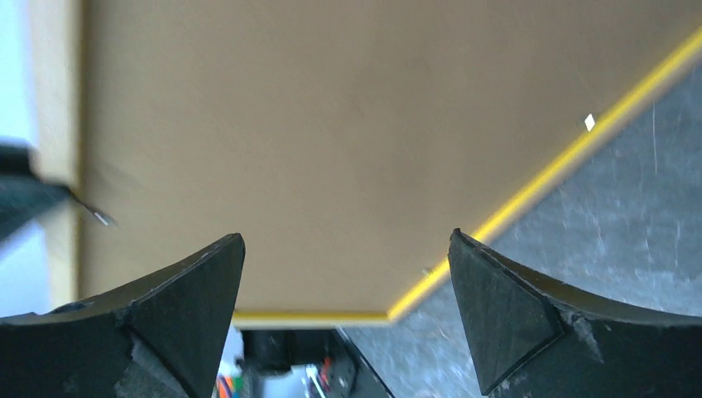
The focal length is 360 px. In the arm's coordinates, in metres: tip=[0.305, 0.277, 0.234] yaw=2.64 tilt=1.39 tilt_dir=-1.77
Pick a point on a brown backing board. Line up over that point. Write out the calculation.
Brown backing board: at (332, 128)
Where the gripper would land: (602, 275)
Offset right in the image: about -0.041 m
Offset up in the image: about 0.078 m
Image right, in the arm's axes = (cos(yaw), sin(yaw)) = (cos(2.64), sin(2.64)) = (-0.877, 0.481)
Image up, in the arm's axes = (-sin(yaw), cos(yaw)) = (-0.481, -0.877)
Move = offset right * image right + offset up * image up = -0.041 * (-0.877, 0.481) + 0.078 * (-0.481, -0.877) = (-0.002, -0.088) m
Goal = tip + move = (0.305, 0.277) + (-0.002, -0.088) = (0.303, 0.189) m
Distance to move = sqrt((-0.002)^2 + (-0.088)^2) = 0.088 m
Lined up already (within 0.02 m)? 0.088 >= 0.02, so no
